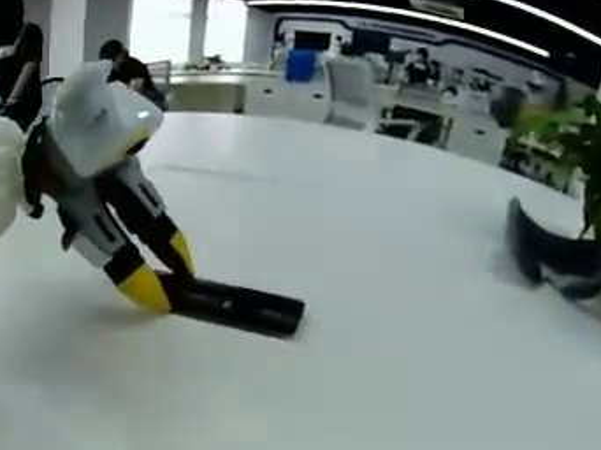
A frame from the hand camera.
> Judging by depth only, is the table at <427, 440> nearer to the viewer than the point at <473, 69>?
yep
> I want the one farther from the camera, the point at <308, 433> or the point at <413, 398>.
the point at <413, 398>
> Report the depth value at the point at <359, 29>.
5136 millimetres
> how far apart the table at <427, 440> and the point at <271, 445>
102 millimetres
> Can you measure the point at <508, 48> to the point at <308, 433>?
6015 millimetres
> Can you tell how far the point at <591, 429> is from the camera?
199 millimetres
